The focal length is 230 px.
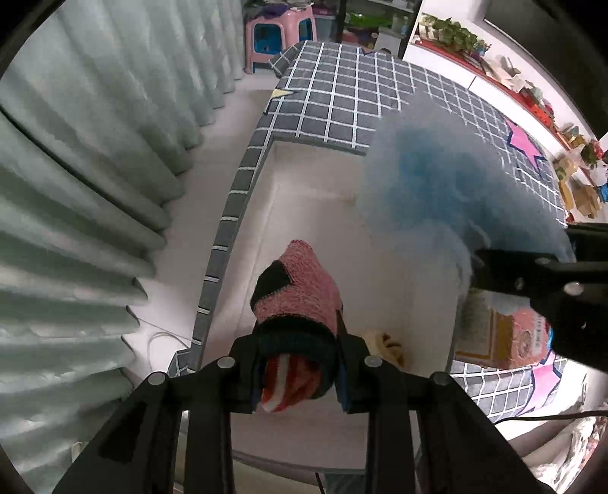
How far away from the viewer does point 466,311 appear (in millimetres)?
178

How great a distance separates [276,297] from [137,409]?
0.222 feet

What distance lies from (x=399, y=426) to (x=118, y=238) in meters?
0.844

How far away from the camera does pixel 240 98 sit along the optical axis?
1.019m

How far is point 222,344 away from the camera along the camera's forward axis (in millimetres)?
194

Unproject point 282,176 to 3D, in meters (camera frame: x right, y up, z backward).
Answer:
(-0.018, 0.098, -0.266)

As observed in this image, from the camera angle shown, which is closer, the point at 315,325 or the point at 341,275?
the point at 315,325

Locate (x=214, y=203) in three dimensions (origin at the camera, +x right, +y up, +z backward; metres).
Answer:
(-0.333, 0.221, -0.869)

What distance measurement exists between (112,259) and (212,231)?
39.7cm

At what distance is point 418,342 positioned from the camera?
214 millimetres

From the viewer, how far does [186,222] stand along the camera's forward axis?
852 mm

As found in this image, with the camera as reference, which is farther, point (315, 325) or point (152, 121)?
point (152, 121)

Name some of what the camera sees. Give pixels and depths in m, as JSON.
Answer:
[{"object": "white box", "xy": [315, 213], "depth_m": 0.280}, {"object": "grey checked bed", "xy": [342, 94], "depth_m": 0.336}]

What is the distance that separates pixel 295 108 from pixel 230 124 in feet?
2.722

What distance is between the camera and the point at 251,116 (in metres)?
0.981

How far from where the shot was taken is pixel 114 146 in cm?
46.2

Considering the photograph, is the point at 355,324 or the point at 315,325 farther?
the point at 355,324

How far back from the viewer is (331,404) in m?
0.224
